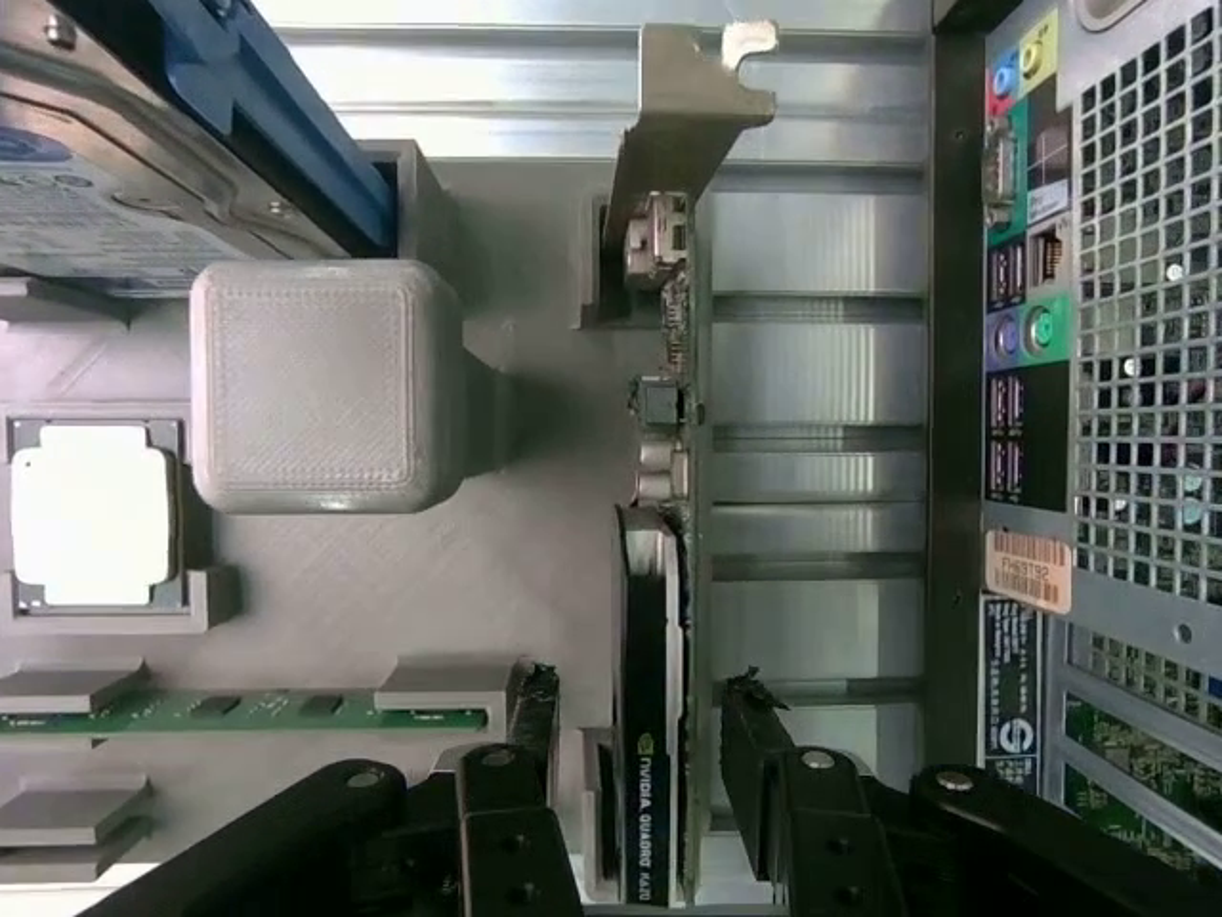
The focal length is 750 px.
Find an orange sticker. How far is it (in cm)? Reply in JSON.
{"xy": [1028, 570], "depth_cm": 19.5}
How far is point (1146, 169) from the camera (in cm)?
15.3
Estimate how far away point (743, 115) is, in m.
0.104
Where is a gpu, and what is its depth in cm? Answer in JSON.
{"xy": [663, 413], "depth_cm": 15.3}
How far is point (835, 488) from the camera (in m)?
0.233
